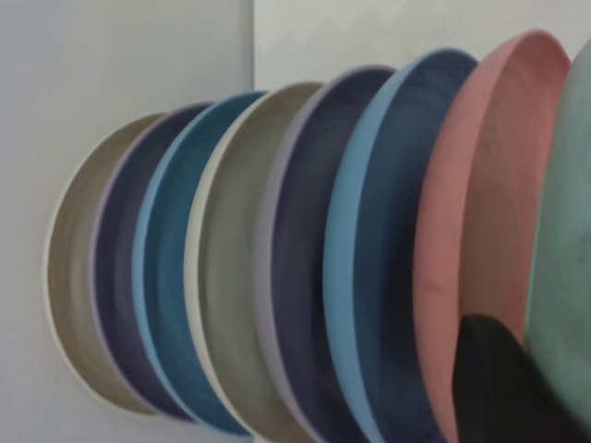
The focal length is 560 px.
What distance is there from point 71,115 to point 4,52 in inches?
2.37

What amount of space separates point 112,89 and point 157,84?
0.130 feet

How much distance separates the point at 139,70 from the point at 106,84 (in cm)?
3.2

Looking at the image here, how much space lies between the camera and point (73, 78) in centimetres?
42.8

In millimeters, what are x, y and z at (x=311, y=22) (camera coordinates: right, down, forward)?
(8, -167, 461)

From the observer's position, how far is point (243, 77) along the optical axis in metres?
0.50

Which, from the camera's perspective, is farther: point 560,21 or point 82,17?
point 82,17

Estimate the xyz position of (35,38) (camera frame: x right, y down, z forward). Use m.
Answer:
(-0.193, -0.138, 0.415)

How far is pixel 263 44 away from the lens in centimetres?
48.8

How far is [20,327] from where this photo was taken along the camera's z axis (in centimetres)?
39.0

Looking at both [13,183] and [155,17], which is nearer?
[13,183]

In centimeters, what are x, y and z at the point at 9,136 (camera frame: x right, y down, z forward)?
(-20.3, -6.4, 39.7)

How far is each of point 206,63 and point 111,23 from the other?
3.30 inches

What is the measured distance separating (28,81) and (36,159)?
5.6 centimetres

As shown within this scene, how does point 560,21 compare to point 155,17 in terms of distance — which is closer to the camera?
point 560,21

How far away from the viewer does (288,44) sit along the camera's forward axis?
47.4 centimetres

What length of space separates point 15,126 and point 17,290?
0.374 feet

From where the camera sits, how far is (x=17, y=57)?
0.41m

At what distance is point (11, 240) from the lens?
1.283 feet

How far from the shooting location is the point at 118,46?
45.2 centimetres

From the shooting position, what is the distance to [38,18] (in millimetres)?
417
